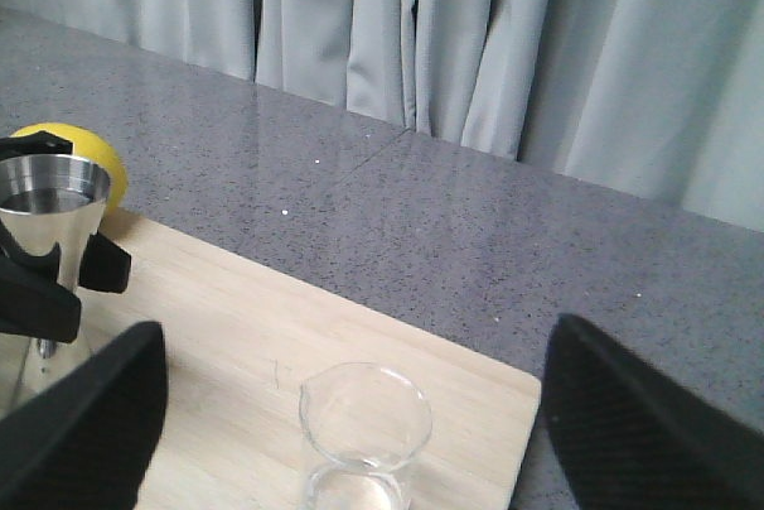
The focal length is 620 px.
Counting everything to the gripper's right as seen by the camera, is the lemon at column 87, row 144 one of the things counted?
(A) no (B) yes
(A)
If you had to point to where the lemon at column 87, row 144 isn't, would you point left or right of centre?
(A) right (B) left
(A)
